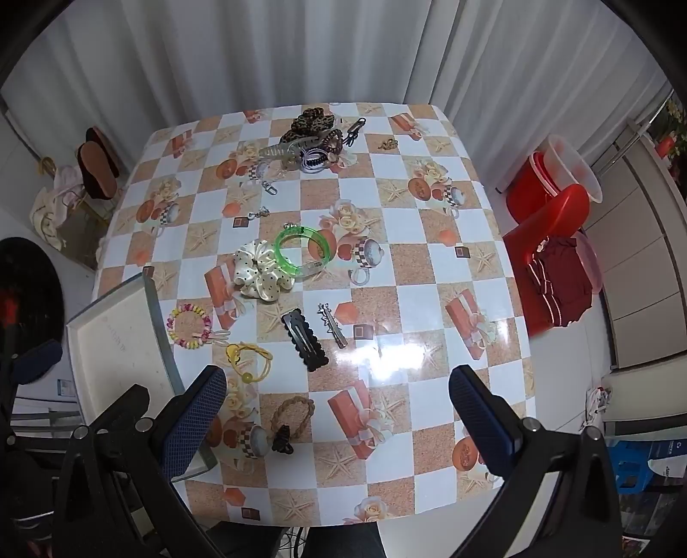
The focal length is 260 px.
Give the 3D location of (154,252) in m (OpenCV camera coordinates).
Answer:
(-0.300, -0.067, 0.357)

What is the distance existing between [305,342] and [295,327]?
0.91 inches

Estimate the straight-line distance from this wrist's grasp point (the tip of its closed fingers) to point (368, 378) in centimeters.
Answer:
20.6

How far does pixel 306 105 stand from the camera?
19.36 inches

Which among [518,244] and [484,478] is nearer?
[484,478]

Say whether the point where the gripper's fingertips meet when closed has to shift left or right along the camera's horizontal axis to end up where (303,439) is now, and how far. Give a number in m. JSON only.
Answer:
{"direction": "left", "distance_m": 0.041}

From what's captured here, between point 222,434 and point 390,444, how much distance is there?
0.216m

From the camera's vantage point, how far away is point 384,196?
40.7 cm

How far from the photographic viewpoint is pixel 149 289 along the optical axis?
12.31 inches

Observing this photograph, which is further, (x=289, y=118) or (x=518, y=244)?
(x=518, y=244)

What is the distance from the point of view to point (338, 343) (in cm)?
33.0

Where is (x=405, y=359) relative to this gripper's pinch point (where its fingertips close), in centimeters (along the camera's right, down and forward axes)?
(8.8, 5.0, 19.9)

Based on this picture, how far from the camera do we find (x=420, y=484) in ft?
0.891

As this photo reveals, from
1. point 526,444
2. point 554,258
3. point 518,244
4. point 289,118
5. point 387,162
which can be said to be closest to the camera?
point 526,444

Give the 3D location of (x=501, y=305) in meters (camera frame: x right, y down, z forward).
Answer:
(0.254, 0.019, 0.350)

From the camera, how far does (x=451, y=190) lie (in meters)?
0.418

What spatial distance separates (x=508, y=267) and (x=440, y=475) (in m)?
0.337

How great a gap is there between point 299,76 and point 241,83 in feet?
0.548

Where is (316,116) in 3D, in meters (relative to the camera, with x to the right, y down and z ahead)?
(-0.037, -0.320, 0.401)

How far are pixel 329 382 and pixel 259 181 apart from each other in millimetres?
338

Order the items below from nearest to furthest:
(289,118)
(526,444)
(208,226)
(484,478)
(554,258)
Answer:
(526,444) → (484,478) → (208,226) → (289,118) → (554,258)

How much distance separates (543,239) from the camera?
63.3 centimetres

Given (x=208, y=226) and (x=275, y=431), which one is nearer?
(x=275, y=431)

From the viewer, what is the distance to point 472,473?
0.274 m

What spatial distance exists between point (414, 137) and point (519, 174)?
89.9 cm

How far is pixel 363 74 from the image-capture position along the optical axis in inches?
21.74

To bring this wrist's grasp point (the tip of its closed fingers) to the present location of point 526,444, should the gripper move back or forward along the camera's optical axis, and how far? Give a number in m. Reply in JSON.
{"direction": "back", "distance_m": 0.073}
